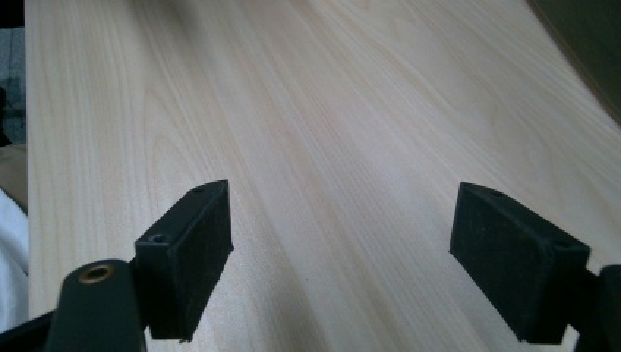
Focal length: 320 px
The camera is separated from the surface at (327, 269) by 14 cm.
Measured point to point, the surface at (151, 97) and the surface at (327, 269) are 15 cm apart.
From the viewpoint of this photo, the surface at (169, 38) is 22 cm away.
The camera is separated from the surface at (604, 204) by 15 cm.
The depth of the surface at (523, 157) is 17 cm.
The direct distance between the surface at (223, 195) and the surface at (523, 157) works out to 16 cm.
